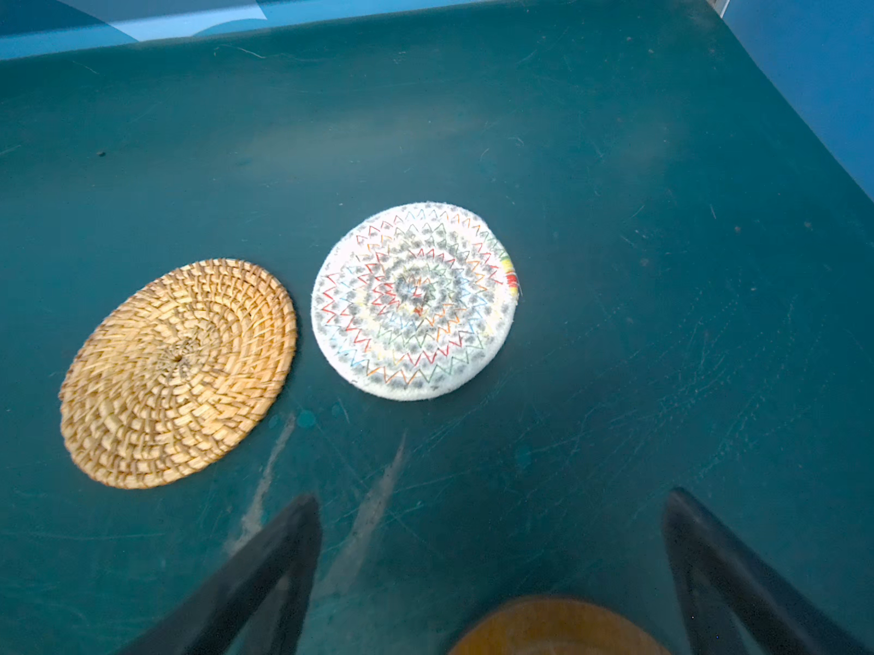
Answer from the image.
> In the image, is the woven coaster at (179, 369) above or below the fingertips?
The woven coaster at (179, 369) appears above the fingertips in the image.
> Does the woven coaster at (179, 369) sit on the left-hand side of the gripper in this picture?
yes
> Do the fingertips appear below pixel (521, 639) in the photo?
No.
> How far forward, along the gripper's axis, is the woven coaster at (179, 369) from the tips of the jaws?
Looks like 8 cm.
